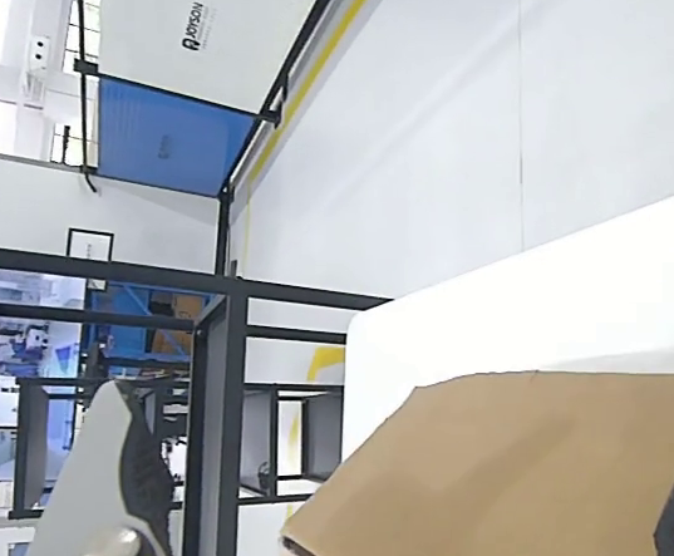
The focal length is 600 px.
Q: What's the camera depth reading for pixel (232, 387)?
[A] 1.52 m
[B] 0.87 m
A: [B] 0.87 m
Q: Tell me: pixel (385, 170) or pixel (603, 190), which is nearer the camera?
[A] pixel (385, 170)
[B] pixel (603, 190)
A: [B] pixel (603, 190)
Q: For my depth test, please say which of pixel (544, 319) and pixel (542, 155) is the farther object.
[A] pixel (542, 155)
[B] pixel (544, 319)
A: [A] pixel (542, 155)
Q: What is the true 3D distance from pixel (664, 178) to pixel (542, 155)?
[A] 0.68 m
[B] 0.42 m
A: [B] 0.42 m
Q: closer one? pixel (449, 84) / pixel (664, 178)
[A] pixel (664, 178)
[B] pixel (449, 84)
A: [A] pixel (664, 178)
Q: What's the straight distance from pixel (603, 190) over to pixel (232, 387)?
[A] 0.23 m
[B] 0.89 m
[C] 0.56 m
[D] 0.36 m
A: [B] 0.89 m
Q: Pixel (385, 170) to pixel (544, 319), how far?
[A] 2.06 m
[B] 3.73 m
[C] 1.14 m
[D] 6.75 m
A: [A] 2.06 m
